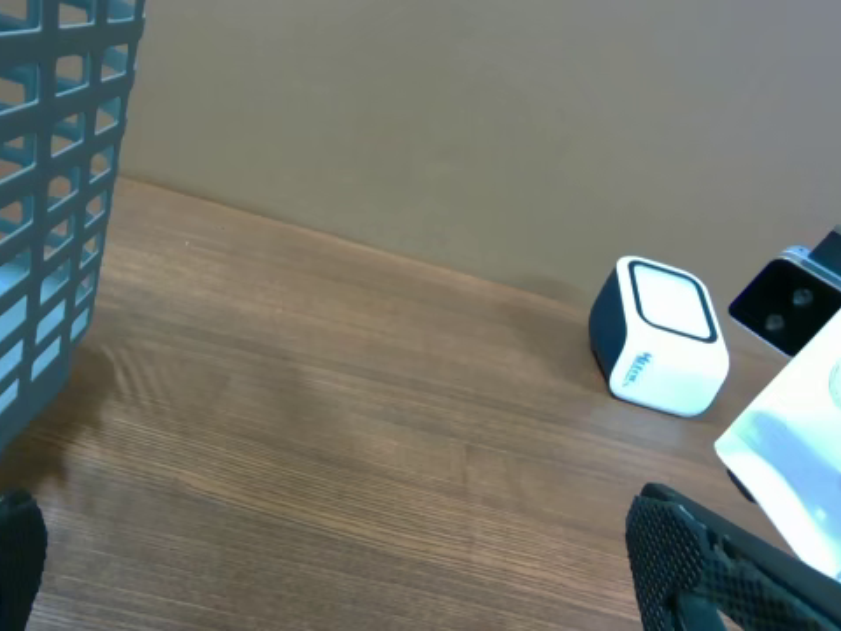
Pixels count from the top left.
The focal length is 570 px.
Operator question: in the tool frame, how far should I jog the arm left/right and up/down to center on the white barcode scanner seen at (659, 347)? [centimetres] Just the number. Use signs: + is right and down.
[25.6, 15.1]
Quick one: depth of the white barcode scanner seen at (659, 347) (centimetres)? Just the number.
45.5
